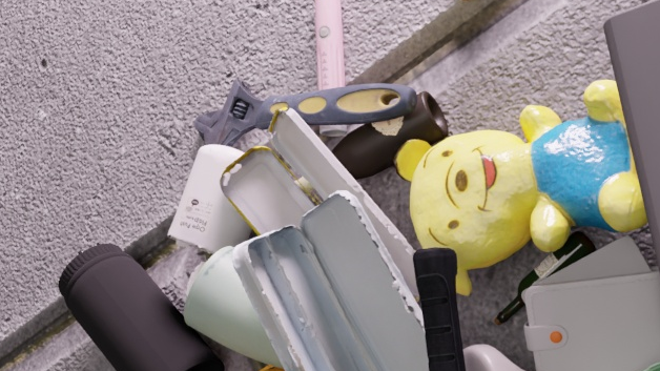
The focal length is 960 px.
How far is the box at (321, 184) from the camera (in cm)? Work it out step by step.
Opposite edges: (271, 129), (416, 292)
Physical span parallel to the image plane ≈ 19.7 cm
Apparent span = sqrt((416 - 271)^2 + (292 - 129)^2) = 218 px
Depth = focal length * physical span / apparent span = 960 * 19.7 / 218 = 86.8 cm
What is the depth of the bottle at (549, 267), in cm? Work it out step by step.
Opposite edges: (493, 320), (592, 240)
Physical span parallel to the image plane ≈ 10.8 cm
Apparent span = sqrt((592 - 493)^2 + (320 - 240)^2) = 127 px
Depth = focal length * physical span / apparent span = 960 * 10.8 / 127 = 81.6 cm
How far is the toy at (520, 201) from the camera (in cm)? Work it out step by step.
Opposite edges: (413, 225), (632, 155)
Physical span parallel to the image plane ≈ 19.0 cm
Apparent span = sqrt((632 - 413)^2 + (225 - 155)^2) = 230 px
Depth = focal length * physical span / apparent span = 960 * 19.0 / 230 = 79.3 cm
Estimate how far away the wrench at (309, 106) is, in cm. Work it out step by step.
Opposite edges: (194, 125), (415, 90)
Physical span parallel to the image plane ≈ 21.1 cm
Apparent span = sqrt((415 - 194)^2 + (125 - 90)^2) = 224 px
Depth = focal length * physical span / apparent span = 960 * 21.1 / 224 = 90.4 cm
